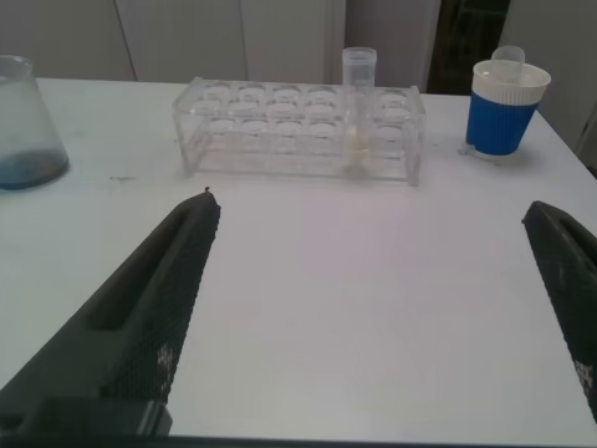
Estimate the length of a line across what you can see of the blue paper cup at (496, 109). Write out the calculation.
Physical size ~ 6.3 cm
Edges: (470, 106), (532, 113)
Apparent size = sqrt((532 - 470)**2 + (113 - 106)**2) = 62 px
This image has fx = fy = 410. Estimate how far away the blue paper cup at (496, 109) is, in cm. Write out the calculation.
Distance = focal length * physical size / apparent size = 410 * 6.3 / 62 = 41.7 cm
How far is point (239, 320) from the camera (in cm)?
28.2
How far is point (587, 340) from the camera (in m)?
0.088
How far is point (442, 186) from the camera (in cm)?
41.6
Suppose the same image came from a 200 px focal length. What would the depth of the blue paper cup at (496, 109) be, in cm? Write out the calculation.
Distance = focal length * physical size / apparent size = 200 * 6.3 / 62 = 20.3 cm
